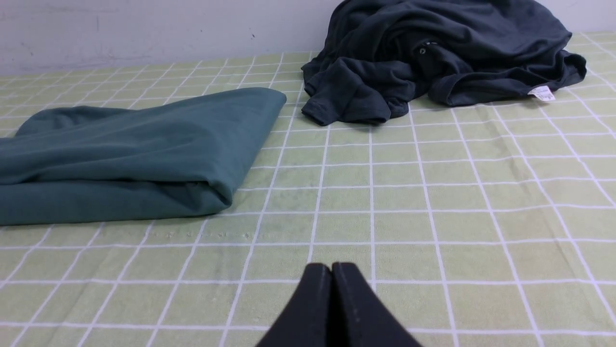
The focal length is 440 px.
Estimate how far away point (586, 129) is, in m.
0.455
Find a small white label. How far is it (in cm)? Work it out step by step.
Location: (542, 92)
Edge pixels: (528, 93), (552, 93)
Size in pixels = 552 - 528 = 24 px
Actual size ≈ 2.6 cm
Depth = focal length * actual size / size in pixels = 440 * 2.6 / 24 = 47.7 cm
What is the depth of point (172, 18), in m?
0.735
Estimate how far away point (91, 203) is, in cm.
38.8
